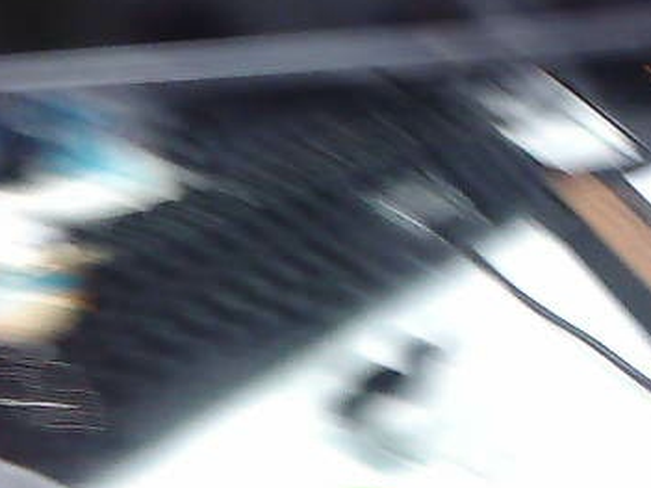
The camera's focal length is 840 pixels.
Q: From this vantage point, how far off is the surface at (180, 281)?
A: 450mm.
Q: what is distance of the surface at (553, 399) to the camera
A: Roughly 519mm from the viewpoint.
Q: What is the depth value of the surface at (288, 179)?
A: Roughly 516mm from the viewpoint.
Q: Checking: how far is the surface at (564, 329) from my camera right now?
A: 563mm.
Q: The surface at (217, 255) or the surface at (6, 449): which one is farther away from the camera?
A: The surface at (217, 255) is further.
